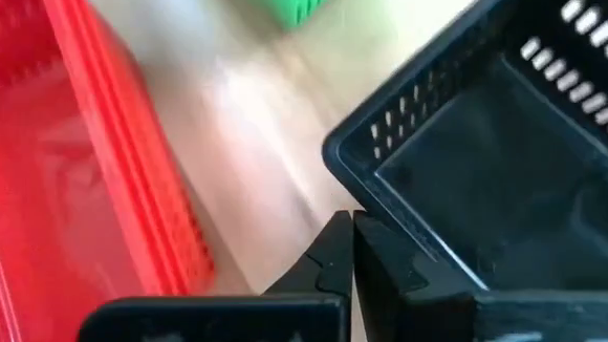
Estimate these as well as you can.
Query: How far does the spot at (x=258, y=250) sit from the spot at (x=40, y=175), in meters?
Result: The spot at (x=40, y=175) and the spot at (x=258, y=250) sit about 0.114 m from each other.
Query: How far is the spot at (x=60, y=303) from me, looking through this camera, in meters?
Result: From the lens, the spot at (x=60, y=303) is about 0.163 m away.
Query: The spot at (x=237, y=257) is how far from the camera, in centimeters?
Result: The distance between the lens and the spot at (x=237, y=257) is 16.2 cm.
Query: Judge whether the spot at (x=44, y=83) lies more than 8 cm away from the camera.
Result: yes
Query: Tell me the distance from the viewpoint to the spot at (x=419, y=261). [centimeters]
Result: Looking through the camera, the spot at (x=419, y=261) is about 6.9 cm away.
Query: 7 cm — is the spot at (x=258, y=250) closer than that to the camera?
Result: no
